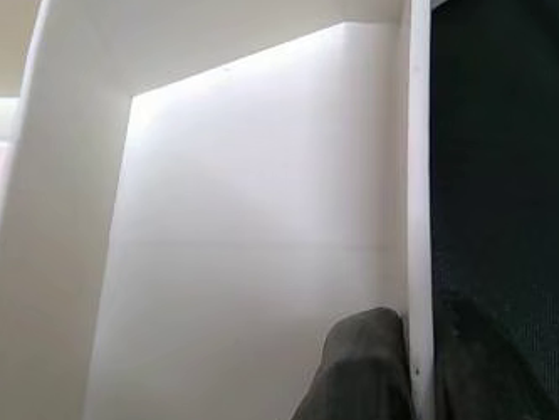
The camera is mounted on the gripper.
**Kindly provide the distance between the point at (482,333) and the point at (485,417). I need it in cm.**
1.3 cm

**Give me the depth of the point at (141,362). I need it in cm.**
12.9 cm

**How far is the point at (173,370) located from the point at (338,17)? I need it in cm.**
8.2 cm

